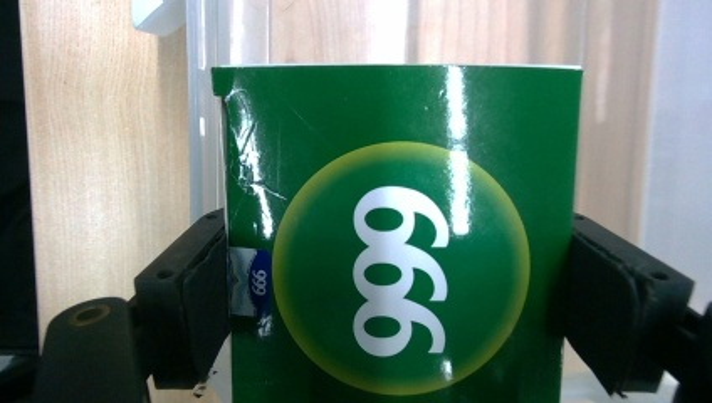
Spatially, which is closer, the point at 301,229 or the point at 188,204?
the point at 301,229

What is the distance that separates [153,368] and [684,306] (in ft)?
0.305

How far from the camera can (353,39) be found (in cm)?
19.2

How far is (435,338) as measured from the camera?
77 mm

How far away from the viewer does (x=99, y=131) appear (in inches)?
7.26

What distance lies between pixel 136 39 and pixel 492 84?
0.613ft

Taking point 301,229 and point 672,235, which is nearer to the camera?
point 301,229

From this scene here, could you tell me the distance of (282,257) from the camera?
77 mm

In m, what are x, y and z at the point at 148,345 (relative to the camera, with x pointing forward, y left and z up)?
(0.065, 0.037, -0.026)

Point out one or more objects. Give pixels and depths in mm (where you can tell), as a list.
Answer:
- white latch (160,15)
- green box (403,235): 74 mm

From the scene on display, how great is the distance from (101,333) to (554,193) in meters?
0.086

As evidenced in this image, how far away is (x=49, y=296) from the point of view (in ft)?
0.613

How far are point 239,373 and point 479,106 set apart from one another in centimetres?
7.7

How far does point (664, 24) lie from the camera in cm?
20.8

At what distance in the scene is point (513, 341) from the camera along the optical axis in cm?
7.8

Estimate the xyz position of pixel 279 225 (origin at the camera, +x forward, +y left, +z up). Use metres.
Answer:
(0.076, 0.016, -0.005)

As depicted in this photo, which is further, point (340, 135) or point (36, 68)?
point (36, 68)

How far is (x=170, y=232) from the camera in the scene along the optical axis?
0.191 meters
